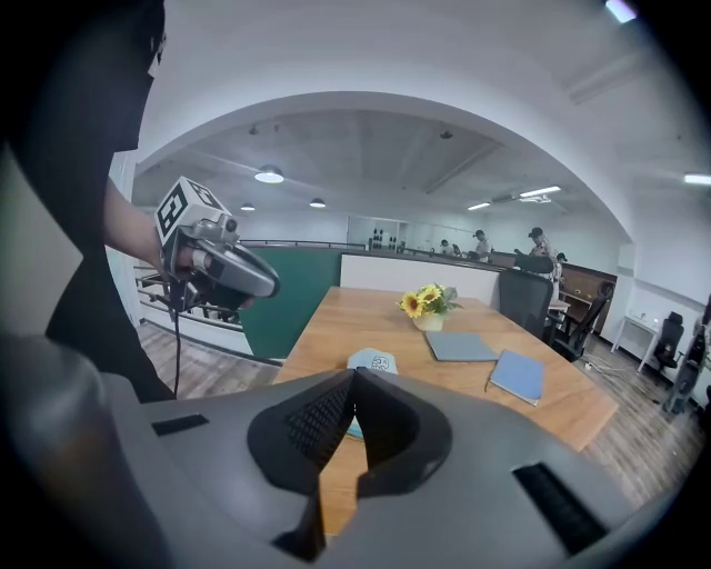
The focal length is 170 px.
Q: What is the distance between the camera and the point at [343, 181]?
A: 13.8ft
Q: What is the distance between the camera and the point at [323, 232]?
A: 15.0ft
Q: What is the distance between the camera and the point at [314, 152]?
A: 9.6ft
Q: What is the distance between the camera and the point at [363, 387]?
A: 0.3ft
Q: What is the distance between the camera and the point at [213, 247]?
A: 0.5ft
Q: What is the distance between the camera and the point at [220, 188]?
A: 11.8ft
Q: What distance separates the point at [386, 307] from the camera?
A: 2.6ft
